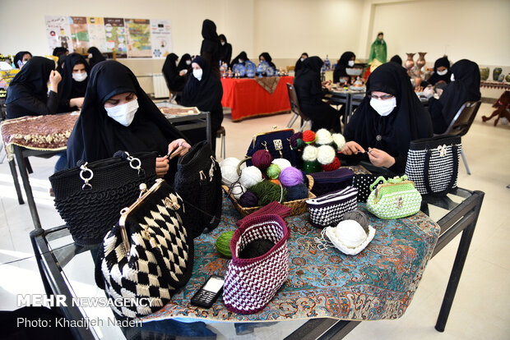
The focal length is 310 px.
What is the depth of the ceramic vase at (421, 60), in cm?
549.2
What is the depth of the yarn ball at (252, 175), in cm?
119.4
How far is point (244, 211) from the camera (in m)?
1.17
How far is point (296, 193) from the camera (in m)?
1.19
